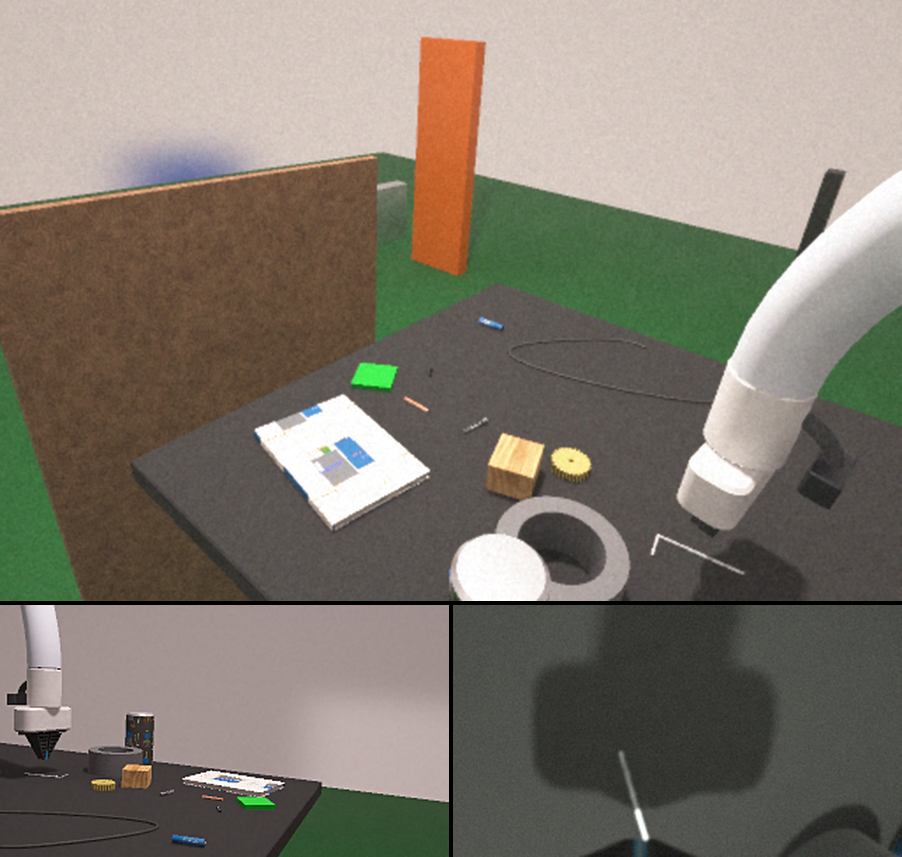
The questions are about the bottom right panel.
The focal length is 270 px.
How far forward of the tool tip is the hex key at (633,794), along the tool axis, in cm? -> About 3.2 cm
